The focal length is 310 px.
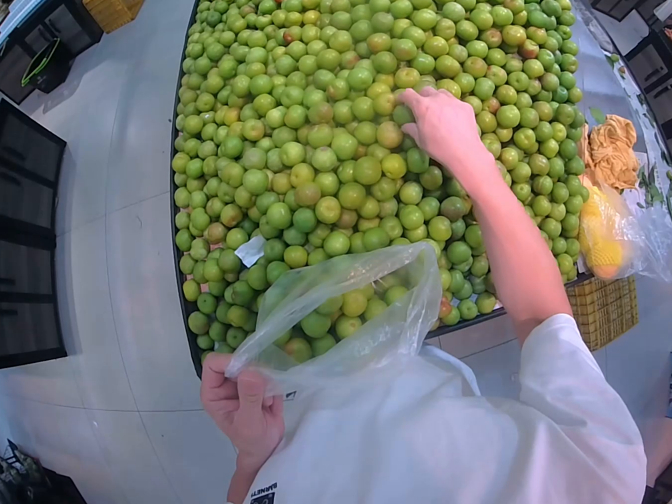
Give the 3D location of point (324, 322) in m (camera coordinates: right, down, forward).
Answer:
(-0.016, 0.090, 0.388)

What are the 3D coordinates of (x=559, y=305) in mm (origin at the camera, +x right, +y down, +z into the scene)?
(258, 64, 282)

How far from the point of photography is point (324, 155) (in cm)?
43.1

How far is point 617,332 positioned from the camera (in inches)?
33.06

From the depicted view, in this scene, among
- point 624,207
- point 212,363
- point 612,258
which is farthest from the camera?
point 612,258

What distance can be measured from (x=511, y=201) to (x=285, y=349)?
0.335 meters

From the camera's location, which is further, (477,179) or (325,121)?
(325,121)

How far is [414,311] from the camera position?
338 millimetres

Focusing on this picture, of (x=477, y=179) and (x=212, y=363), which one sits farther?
(x=477, y=179)

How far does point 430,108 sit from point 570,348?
1.008ft

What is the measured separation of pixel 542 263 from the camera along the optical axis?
286mm

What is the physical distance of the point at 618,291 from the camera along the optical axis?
2.823 ft

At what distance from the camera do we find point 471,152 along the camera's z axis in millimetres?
304

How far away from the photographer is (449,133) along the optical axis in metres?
0.310

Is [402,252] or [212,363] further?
[402,252]

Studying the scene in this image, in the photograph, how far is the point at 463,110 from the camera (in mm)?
310

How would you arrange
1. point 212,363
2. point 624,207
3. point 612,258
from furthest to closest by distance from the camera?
point 612,258 → point 624,207 → point 212,363

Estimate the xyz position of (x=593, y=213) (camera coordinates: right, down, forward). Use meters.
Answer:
(0.530, -0.083, 0.463)

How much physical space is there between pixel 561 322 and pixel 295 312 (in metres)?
0.280

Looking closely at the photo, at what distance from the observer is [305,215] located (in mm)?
437

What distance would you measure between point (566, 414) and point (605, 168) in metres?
0.595

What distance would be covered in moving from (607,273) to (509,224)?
1.269ft

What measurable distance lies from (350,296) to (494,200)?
0.213 meters
